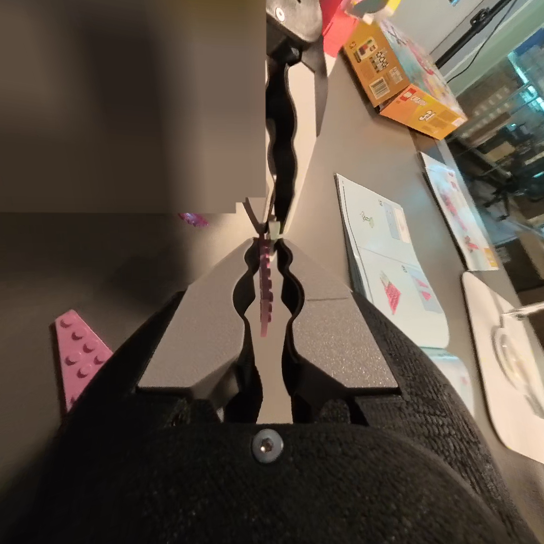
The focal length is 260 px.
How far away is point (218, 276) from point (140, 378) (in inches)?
1.83

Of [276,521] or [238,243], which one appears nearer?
[276,521]

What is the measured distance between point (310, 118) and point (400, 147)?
15.27 inches

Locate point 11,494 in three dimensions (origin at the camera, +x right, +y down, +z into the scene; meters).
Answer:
(-0.101, 0.085, 0.103)

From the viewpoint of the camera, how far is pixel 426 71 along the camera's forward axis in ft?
1.623

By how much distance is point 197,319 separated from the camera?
85 millimetres

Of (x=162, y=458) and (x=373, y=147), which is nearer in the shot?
(x=162, y=458)

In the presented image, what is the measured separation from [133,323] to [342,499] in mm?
134

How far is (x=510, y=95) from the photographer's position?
2716 mm

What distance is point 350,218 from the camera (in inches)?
11.40

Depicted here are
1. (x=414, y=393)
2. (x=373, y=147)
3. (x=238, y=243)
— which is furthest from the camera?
(x=373, y=147)

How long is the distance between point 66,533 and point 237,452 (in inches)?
1.08

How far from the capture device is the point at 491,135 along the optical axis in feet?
10.332

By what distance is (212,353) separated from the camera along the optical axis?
7.4cm

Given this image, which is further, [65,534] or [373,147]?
[373,147]

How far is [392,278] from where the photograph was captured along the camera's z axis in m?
0.279

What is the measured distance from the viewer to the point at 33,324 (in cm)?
12.3

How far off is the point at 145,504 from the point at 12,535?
0.365ft

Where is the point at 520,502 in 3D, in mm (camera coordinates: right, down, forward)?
(244, 227, 266)

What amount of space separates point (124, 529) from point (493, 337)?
1.506 feet

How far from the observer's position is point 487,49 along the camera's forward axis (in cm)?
256.0

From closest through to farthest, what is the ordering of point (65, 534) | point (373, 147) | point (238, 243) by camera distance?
point (65, 534) < point (238, 243) < point (373, 147)

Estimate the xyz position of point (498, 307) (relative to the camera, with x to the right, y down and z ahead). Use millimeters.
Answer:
(351, 54, 410)
